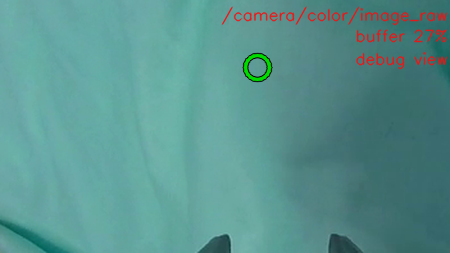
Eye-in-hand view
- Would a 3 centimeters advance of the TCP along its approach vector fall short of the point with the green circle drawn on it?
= Yep
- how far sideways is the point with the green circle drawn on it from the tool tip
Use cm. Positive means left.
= +0.8
